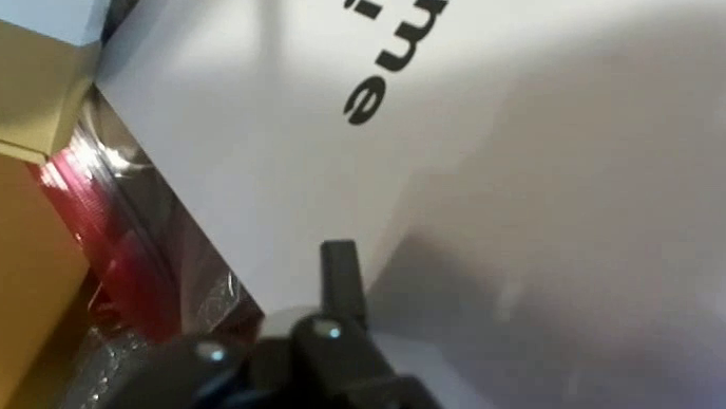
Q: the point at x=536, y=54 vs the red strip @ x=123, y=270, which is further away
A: The red strip @ x=123, y=270
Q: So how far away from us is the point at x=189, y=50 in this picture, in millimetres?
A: 282 millimetres
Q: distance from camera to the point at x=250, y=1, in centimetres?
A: 26.6 centimetres
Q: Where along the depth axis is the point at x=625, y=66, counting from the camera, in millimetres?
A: 147 millimetres
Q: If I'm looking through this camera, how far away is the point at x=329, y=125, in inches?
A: 8.0 inches
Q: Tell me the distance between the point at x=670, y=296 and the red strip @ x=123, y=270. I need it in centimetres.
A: 29.5 centimetres
